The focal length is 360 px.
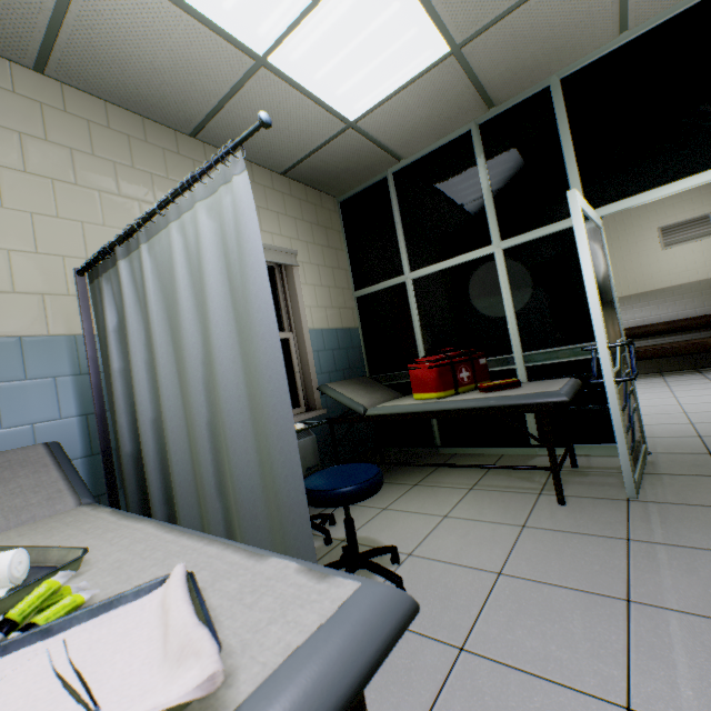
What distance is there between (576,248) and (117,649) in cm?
367

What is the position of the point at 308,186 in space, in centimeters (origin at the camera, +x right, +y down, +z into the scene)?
(-56, -199, 418)

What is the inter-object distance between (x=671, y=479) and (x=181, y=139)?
4501 millimetres

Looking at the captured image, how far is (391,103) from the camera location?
3.07m

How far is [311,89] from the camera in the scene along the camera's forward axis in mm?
2762

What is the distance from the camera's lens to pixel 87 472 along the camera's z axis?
2145mm

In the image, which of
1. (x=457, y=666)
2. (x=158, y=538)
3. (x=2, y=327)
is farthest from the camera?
(x=2, y=327)

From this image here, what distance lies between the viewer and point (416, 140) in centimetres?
364

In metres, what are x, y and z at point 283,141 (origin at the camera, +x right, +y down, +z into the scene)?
(-0.67, -1.99, 3.31)

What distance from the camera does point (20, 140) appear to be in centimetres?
215

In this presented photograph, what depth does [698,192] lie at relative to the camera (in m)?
6.39

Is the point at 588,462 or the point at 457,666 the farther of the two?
the point at 588,462

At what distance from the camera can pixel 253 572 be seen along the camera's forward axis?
716 millimetres

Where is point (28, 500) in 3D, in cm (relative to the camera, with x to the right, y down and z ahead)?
(-137, 61, 148)

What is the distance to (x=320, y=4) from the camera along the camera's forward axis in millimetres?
2143

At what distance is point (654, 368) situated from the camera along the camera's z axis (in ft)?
22.7

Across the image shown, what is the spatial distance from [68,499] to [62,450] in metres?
0.42

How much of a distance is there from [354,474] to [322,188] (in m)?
3.62

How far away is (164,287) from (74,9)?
181 cm

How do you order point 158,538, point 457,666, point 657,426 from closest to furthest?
1. point 158,538
2. point 457,666
3. point 657,426

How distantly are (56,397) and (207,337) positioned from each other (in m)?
1.43

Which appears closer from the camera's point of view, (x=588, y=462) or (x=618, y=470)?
(x=618, y=470)
